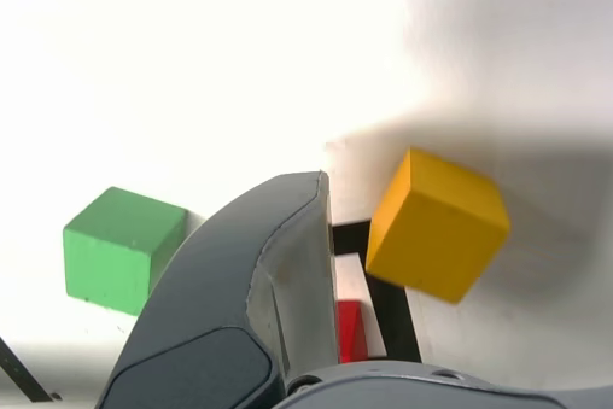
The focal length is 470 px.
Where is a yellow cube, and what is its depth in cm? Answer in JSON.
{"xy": [437, 223], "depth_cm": 17.0}
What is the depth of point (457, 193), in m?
0.175
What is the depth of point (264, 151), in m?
0.209
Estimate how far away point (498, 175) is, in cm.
19.9
